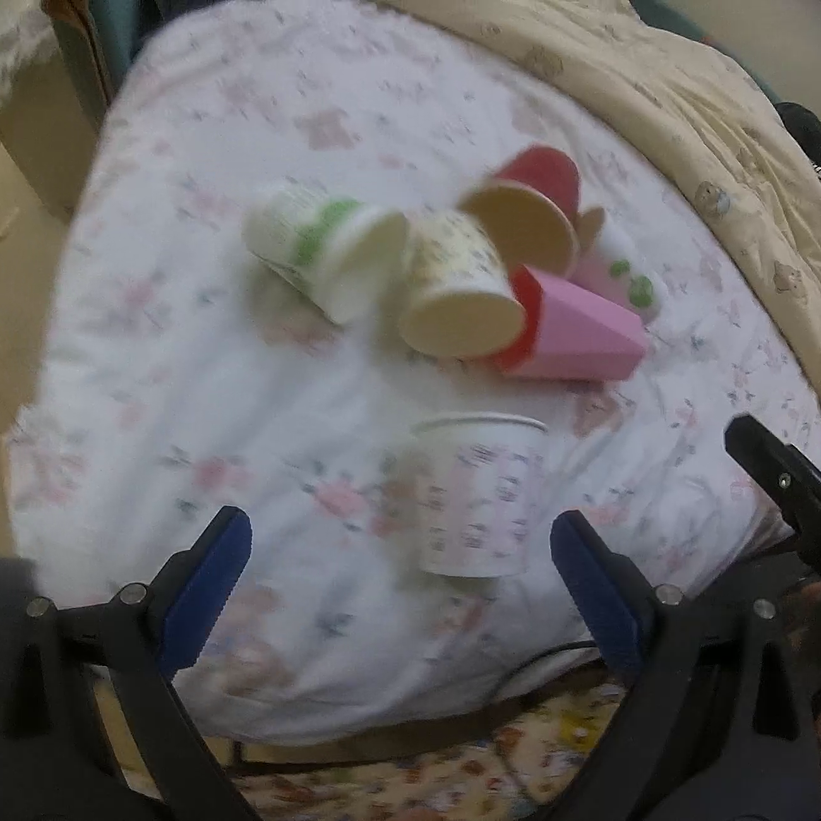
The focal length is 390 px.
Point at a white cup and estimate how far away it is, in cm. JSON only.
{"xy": [479, 463], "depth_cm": 16.2}
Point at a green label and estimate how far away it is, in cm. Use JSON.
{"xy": [335, 212], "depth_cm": 17.9}
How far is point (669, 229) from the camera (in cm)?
31.8
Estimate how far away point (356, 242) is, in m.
0.175
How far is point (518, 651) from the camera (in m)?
0.193
